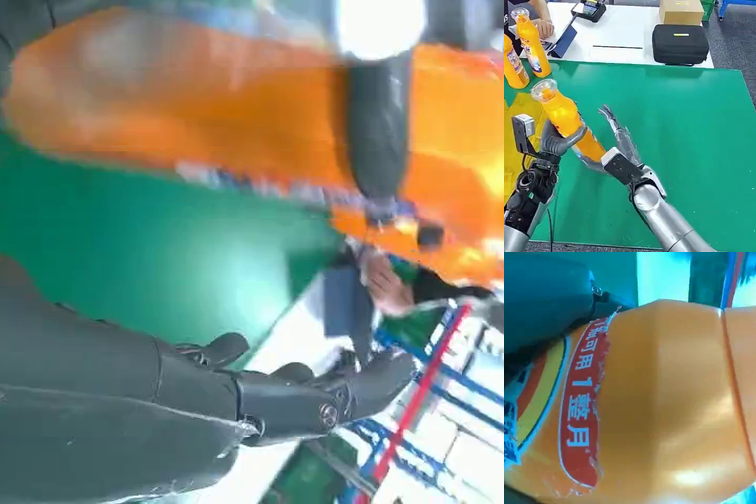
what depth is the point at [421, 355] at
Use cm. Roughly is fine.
It's about 214 cm away.
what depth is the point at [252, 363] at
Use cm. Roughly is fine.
It's about 72 cm away.
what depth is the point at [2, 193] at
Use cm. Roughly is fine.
It's about 31 cm away.
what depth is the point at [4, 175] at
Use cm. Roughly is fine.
It's about 31 cm away.
